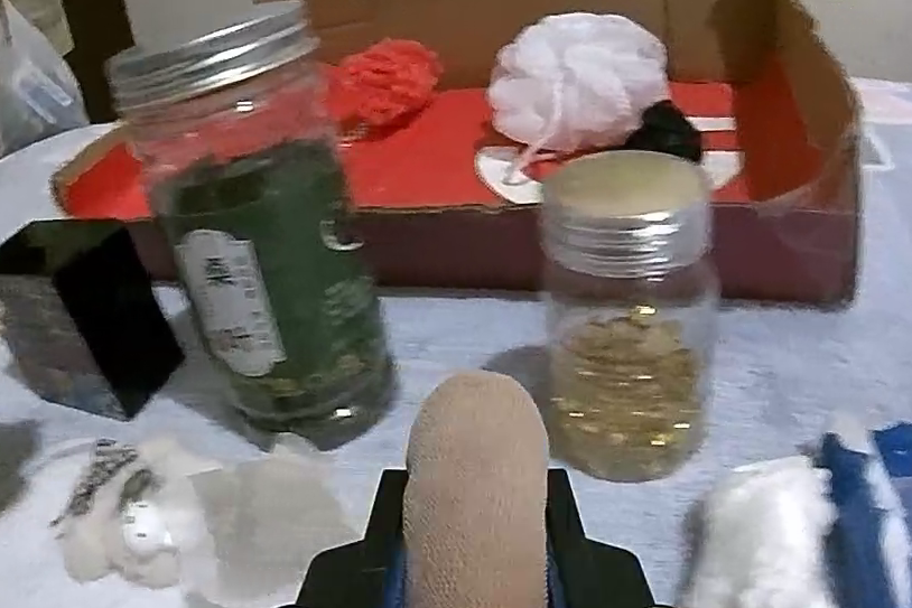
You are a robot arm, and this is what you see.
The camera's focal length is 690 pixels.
How wide is the green-filled jar, for grasping purposes? Answer in inches. Digits only. 2.0
hey which is further back, the tan knitted roll or the white wad white wad
